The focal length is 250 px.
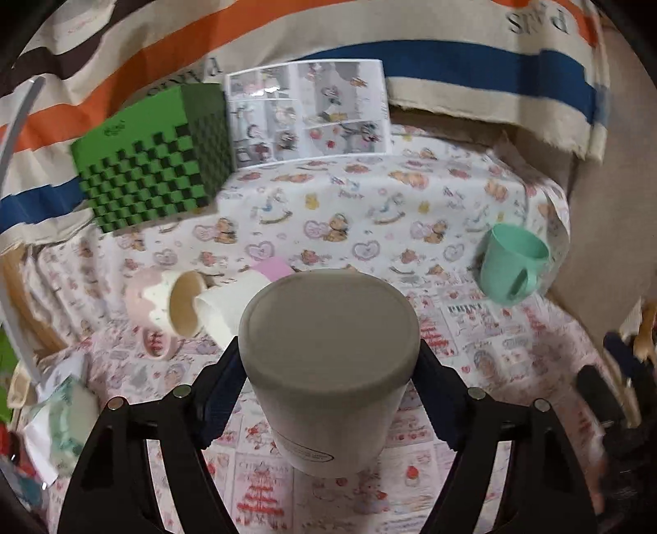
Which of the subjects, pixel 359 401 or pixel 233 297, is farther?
pixel 233 297

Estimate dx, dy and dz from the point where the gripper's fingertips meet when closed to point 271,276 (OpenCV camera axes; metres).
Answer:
(-0.060, -0.033, 0.138)

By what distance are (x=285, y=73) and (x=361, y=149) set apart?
0.16 metres

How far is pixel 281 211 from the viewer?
0.878 ft

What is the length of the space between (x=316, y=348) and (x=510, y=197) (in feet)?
1.12

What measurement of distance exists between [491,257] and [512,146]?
24.7cm

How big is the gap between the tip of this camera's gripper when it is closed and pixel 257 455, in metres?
0.14

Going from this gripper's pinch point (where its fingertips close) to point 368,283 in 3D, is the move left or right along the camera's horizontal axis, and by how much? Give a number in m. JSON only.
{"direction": "right", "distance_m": 0.020}

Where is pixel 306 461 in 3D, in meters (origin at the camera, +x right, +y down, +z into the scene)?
(-0.012, 0.108, 0.116)

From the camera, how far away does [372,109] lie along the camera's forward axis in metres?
0.30

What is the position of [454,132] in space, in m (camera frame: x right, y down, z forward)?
(0.210, -0.234, 0.331)

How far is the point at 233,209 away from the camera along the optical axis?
25.8cm

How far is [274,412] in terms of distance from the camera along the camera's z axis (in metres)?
0.09

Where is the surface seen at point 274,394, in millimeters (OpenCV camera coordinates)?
(-19, 43, 82)

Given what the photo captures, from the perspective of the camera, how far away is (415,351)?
0.297ft

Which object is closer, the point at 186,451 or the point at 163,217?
the point at 186,451

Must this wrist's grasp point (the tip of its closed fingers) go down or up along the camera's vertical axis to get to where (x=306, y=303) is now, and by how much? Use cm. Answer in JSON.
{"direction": "up", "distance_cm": 2.2}

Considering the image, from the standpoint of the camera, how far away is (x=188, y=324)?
0.881 ft

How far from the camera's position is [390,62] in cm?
26.1

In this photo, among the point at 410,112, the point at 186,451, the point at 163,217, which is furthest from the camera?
the point at 410,112

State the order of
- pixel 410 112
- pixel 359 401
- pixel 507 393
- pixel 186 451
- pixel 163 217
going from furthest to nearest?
1. pixel 410 112
2. pixel 163 217
3. pixel 507 393
4. pixel 359 401
5. pixel 186 451

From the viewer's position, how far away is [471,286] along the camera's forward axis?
324 millimetres

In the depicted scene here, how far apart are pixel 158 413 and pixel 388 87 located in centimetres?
41.8

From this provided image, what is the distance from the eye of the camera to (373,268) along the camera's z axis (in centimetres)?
33.6

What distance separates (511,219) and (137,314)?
20.39 inches

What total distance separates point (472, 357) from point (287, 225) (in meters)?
0.26

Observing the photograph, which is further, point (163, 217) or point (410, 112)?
point (410, 112)
